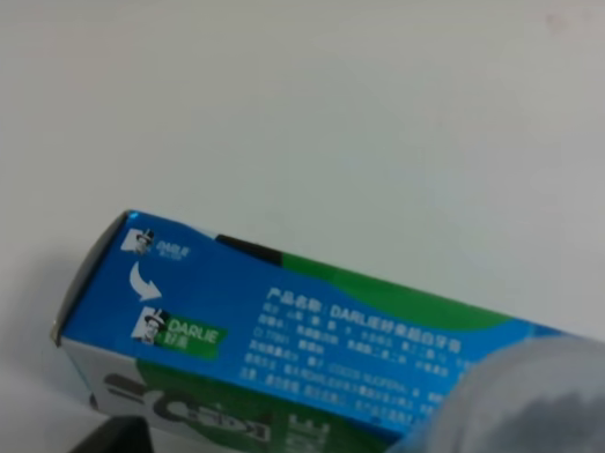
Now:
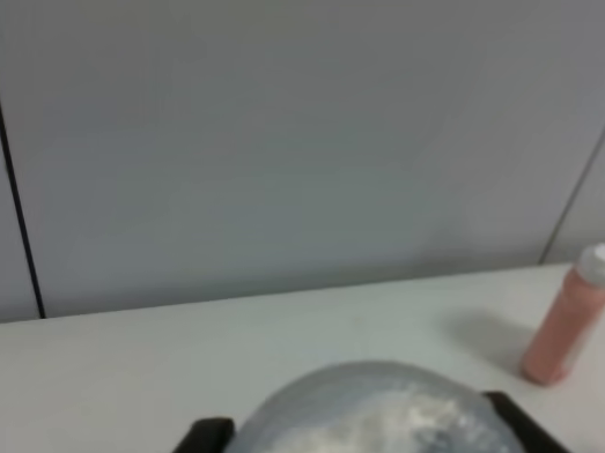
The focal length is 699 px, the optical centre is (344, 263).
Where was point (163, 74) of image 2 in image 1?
out of view
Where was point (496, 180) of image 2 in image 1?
out of view
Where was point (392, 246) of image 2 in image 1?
out of view
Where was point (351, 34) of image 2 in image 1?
out of view
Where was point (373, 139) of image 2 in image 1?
out of view
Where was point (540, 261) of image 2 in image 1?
out of view
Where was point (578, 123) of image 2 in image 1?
out of view
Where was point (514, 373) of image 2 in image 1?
out of view
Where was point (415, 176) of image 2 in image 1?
out of view
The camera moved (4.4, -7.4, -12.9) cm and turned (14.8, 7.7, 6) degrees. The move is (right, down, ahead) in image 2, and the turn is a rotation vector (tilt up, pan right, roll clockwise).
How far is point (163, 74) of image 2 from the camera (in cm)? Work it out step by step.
In image 1: out of view, so can't triangulate
Depth by eye ≈ 41.9 cm
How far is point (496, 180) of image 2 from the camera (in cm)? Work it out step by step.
In image 1: out of view, so can't triangulate
Depth by eye ≈ 59.2 cm
